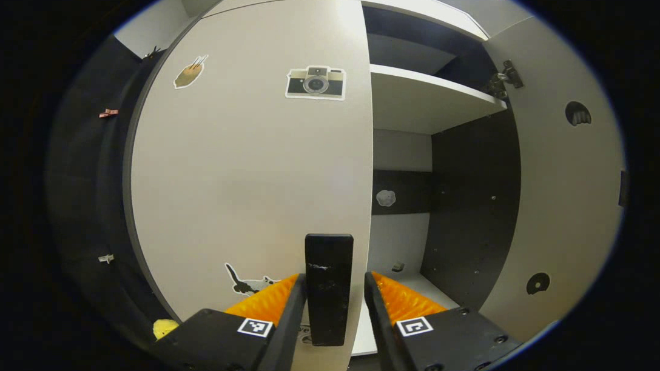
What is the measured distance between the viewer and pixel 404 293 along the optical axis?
3.90 inches

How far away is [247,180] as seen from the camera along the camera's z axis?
0.142 metres

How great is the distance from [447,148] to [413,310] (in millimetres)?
408

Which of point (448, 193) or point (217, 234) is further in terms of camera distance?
point (448, 193)

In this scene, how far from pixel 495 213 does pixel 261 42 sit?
418mm

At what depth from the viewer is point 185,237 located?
0.140 metres

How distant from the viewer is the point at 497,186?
228mm

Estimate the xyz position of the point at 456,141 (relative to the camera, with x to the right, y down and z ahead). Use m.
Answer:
(0.267, -0.105, 0.338)

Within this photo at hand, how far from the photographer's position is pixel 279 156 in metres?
0.143

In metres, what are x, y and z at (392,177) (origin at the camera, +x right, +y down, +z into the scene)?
(0.150, -0.021, 0.452)

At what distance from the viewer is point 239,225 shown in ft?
0.469

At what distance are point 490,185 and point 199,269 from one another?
421mm

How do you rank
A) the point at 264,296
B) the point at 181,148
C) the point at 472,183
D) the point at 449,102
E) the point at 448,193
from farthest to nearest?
the point at 448,193 > the point at 472,183 > the point at 449,102 > the point at 181,148 > the point at 264,296

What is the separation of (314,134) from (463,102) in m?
0.242

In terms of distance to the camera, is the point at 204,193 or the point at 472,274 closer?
the point at 204,193

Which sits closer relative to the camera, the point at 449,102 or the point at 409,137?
the point at 449,102

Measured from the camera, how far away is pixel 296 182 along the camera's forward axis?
5.69 inches

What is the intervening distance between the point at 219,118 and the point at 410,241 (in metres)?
0.508

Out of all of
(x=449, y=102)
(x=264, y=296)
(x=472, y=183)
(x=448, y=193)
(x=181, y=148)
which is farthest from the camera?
(x=448, y=193)

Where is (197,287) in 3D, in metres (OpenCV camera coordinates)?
(-0.141, 0.123, 0.142)

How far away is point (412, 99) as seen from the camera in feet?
0.798

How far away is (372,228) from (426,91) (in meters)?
0.364

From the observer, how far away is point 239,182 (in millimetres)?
142
